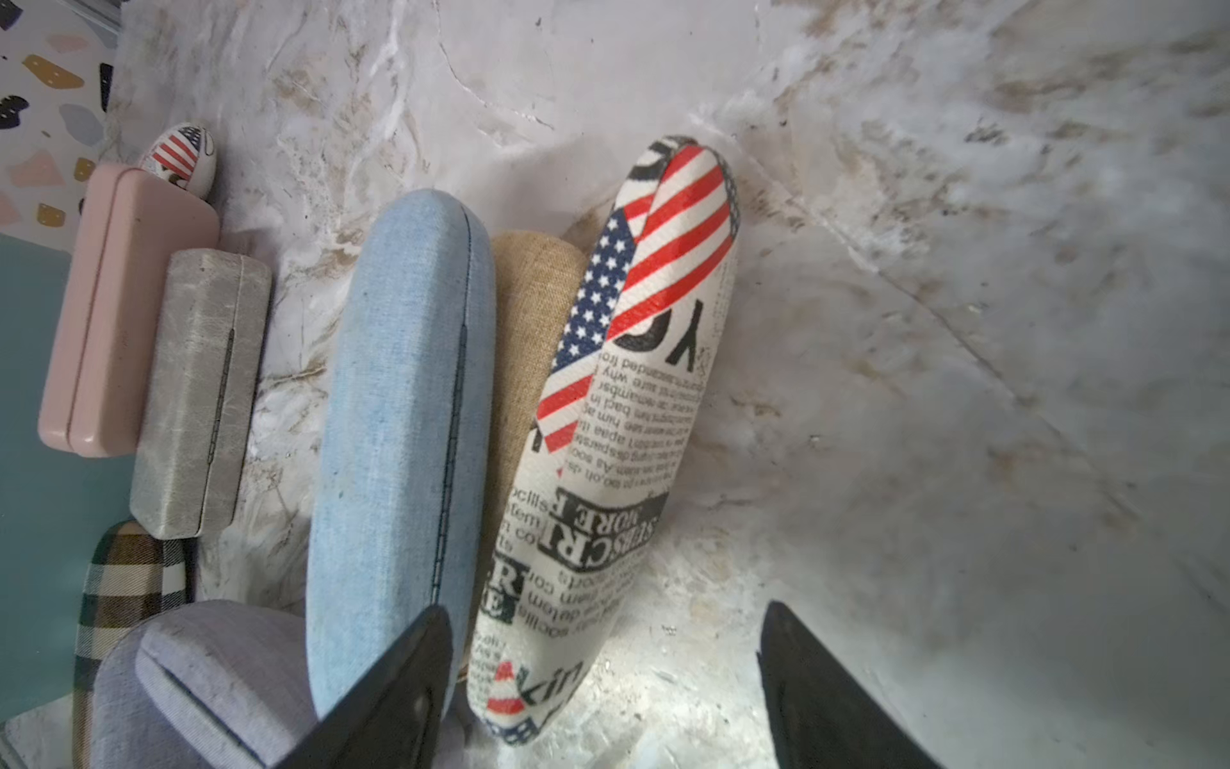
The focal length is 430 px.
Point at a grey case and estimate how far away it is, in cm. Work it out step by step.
Location: (215, 300)
Edge pixels: (148, 387), (251, 404)
Span in pixels = sqrt((251 - 148)^2 + (404 - 387)^2) = 104 px
Real span ≈ 6.1 cm
Depth = focal length * real span / span in pixels = 430 * 6.1 / 104 = 25.2 cm
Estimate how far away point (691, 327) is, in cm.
10.2
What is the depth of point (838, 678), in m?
0.07
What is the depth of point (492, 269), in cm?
14.0
